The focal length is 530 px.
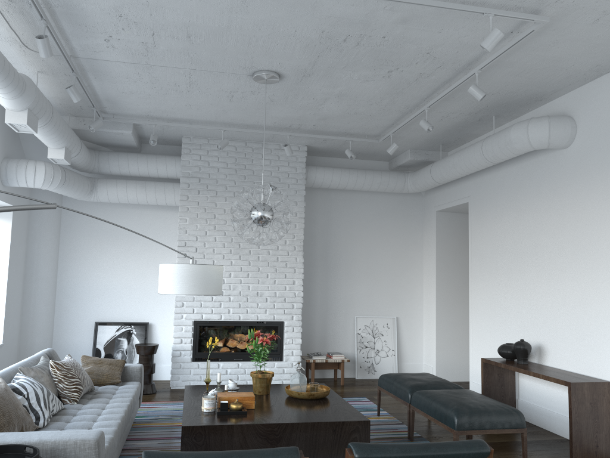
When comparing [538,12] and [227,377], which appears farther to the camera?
[227,377]

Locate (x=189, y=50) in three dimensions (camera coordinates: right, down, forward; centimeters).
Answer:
(-95, -146, 433)

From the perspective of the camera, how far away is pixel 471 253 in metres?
6.68

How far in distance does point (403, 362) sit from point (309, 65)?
4931 mm

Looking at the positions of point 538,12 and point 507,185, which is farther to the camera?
point 507,185

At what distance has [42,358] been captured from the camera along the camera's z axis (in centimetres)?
437

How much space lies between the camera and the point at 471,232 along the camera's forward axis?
264 inches

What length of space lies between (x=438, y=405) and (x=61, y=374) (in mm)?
2924

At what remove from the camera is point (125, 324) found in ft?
23.1

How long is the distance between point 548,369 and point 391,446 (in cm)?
328

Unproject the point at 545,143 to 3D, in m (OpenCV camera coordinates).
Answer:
(2.27, -0.81, 4.97)

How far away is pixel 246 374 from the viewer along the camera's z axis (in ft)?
22.3

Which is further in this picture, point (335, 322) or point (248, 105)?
point (335, 322)

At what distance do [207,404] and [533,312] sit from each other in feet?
11.3

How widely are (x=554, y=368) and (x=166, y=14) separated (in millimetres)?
4512

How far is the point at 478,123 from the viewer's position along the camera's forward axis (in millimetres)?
6055

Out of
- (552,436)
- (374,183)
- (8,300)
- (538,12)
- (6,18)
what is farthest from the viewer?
(374,183)

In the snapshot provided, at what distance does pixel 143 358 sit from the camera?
20.6 feet

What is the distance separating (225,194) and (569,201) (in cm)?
404

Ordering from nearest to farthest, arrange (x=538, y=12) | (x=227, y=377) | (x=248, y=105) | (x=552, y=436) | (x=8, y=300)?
(x=538, y=12), (x=552, y=436), (x=248, y=105), (x=8, y=300), (x=227, y=377)

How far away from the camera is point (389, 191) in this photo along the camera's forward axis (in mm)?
7661

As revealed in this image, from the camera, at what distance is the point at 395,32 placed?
12.9 ft

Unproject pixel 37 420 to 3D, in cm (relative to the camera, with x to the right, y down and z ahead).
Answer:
(-172, 123, 339)
